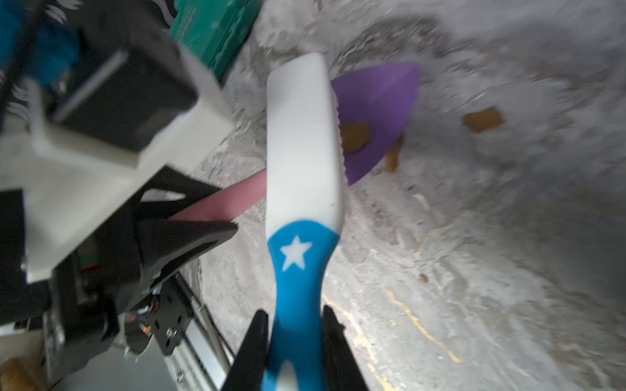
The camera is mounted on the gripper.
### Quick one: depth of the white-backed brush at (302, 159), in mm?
The camera is 110mm from the white-backed brush at (302, 159).

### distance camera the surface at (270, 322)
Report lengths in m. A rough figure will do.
Approximately 0.29m.

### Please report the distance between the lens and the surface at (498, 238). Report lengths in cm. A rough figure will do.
The surface at (498, 238) sits about 21cm away.

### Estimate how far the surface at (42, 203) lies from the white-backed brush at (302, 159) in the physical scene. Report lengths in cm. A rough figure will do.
I'd say 9cm.

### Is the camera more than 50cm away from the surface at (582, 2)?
No

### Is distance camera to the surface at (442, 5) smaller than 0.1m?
No

